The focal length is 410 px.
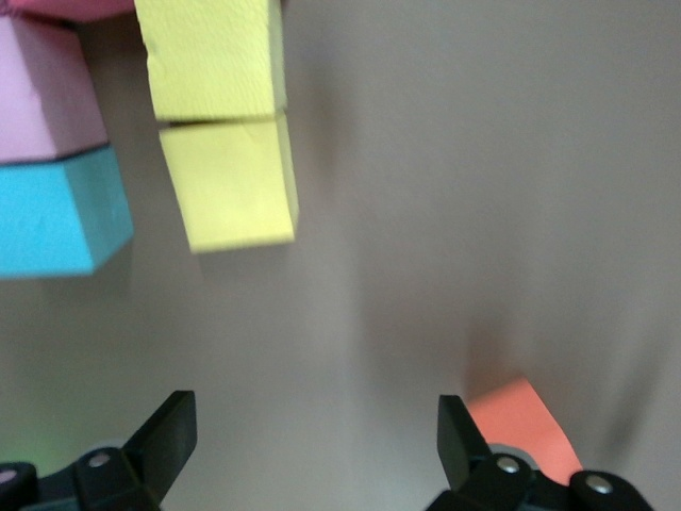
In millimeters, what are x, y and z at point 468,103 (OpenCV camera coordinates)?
(79, -99, 259)

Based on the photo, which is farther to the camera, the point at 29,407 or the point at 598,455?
the point at 598,455

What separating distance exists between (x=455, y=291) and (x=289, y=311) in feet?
0.41

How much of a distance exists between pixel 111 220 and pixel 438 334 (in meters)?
0.24

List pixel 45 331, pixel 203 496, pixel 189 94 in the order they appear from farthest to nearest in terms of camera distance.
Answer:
pixel 203 496 > pixel 45 331 > pixel 189 94

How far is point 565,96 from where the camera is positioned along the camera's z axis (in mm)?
260

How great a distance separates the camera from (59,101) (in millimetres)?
211

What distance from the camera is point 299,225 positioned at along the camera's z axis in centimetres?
28.4

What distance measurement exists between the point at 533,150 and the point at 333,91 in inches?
5.42

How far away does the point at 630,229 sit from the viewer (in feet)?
0.98

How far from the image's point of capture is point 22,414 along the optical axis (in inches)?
13.29

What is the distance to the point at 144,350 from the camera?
12.55 inches

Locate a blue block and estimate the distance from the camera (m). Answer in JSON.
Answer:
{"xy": [59, 218], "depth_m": 0.216}

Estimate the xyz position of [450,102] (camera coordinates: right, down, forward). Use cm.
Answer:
(6.7, -9.9, 25.8)

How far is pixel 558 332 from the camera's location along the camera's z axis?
1.091ft

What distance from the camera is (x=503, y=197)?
0.28m

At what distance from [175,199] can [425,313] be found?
198 mm

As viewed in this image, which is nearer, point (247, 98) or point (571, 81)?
point (247, 98)
